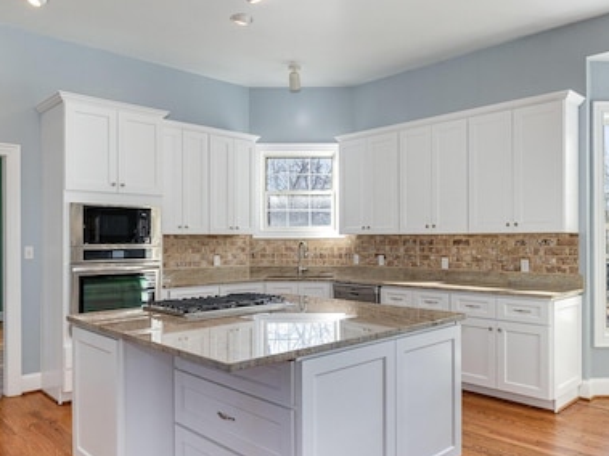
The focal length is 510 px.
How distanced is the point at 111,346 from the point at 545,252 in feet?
11.5

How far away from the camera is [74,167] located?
410cm

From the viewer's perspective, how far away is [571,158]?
13.1ft

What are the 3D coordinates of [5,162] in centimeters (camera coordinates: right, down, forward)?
(-246, -53, 434)

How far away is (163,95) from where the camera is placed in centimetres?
530

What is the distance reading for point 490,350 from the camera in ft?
13.1

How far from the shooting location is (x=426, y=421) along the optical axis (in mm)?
2414

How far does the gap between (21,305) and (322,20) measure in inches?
133

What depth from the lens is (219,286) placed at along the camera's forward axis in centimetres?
503

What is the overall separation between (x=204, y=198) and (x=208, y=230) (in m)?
0.33

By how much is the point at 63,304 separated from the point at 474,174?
354 centimetres

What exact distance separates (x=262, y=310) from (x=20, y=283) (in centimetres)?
269

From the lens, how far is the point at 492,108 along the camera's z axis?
4315 millimetres

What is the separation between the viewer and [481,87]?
15.7 feet

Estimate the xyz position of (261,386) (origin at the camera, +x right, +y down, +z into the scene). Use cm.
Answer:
(-17, 63, 201)

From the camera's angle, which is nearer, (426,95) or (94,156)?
(94,156)

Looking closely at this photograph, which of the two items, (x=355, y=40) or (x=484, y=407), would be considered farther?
(x=355, y=40)

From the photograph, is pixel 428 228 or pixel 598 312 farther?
pixel 428 228

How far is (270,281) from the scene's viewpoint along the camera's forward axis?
5.32 metres

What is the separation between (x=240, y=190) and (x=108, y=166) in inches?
61.2

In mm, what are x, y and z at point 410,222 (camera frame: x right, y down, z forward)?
(1029, -52, 4949)
